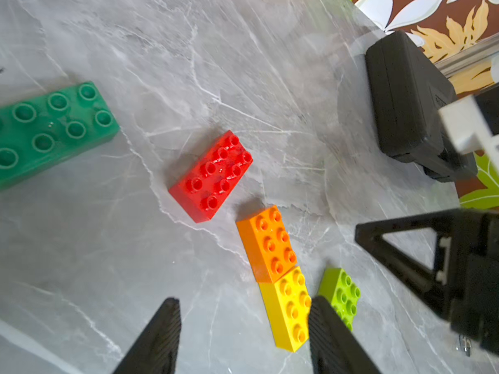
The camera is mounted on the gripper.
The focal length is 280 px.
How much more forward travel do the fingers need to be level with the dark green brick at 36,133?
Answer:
6.8 cm
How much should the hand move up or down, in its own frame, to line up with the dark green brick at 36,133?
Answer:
up by 3.5 cm
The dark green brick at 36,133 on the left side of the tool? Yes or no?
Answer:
yes
